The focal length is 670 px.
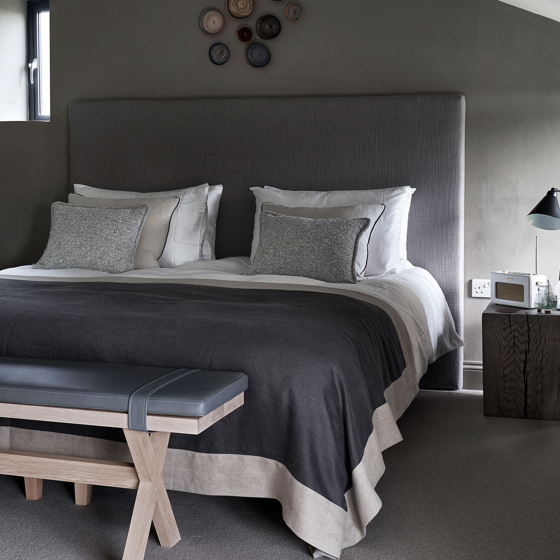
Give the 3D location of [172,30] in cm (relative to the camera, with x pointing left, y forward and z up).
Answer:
(63, 392, 147)

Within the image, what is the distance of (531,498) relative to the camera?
7.31ft

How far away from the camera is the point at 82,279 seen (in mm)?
2965

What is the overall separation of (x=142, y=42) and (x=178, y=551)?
306cm

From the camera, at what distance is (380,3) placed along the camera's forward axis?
365 cm

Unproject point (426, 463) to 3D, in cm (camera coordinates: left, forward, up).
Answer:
(-54, 254, -68)

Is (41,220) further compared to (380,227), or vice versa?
(41,220)

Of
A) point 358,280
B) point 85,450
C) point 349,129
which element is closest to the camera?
point 85,450

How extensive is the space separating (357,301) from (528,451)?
923 millimetres

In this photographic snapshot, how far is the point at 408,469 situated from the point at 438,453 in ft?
0.75

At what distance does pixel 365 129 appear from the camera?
365 cm

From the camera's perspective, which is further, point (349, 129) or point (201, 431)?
point (349, 129)

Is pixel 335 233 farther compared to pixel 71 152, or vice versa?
pixel 71 152

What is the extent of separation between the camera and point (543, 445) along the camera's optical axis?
9.01 ft

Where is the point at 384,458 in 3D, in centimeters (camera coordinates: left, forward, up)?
(-39, 258, -67)

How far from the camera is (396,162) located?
363 centimetres

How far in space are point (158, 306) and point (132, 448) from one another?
70cm

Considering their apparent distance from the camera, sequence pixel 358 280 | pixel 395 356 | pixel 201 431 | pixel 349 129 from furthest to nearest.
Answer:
pixel 349 129 → pixel 358 280 → pixel 395 356 → pixel 201 431

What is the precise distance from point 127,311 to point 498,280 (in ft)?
6.31

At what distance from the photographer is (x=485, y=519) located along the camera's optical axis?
2.07 metres

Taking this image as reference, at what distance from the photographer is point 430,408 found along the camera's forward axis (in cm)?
327

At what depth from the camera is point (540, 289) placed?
10.6 feet

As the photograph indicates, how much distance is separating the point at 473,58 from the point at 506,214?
0.85m
